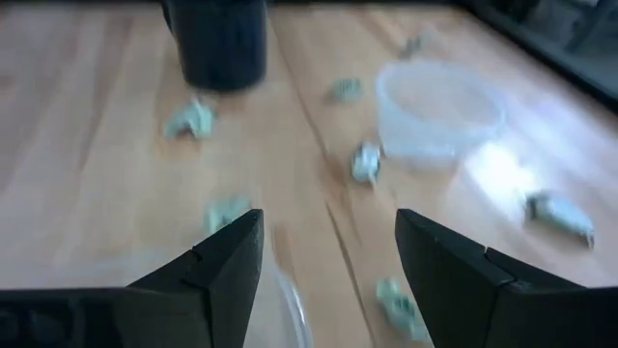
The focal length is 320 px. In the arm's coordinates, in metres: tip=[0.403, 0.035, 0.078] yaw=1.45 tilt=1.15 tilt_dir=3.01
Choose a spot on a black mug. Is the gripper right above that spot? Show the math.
Black mug: at (217, 27)
Where the gripper would land: (320, 328)
Gap right in the image ≈ -0.087 m
Gap up in the image ≈ 0.213 m
Image right, in the arm's axes = (cos(yaw), sin(yaw)) = (cos(1.45), sin(1.45)) = (0.121, 0.993)
Image up, in the arm's axes = (-sin(yaw), cos(yaw)) = (-0.993, 0.121)
Move = gap right · image right + gap up · image up = -0.087 · (0.121, 0.993) + 0.213 · (-0.993, 0.121) = (-0.222, -0.061) m
New position = tip + move = (0.403, 0.035) + (-0.222, -0.061) = (0.181, -0.026) m
Length of the move = √((-0.222)² + (-0.061)²) = 0.230 m
Lined up (within 0.02 m)? 0.230 ≥ 0.02, so no
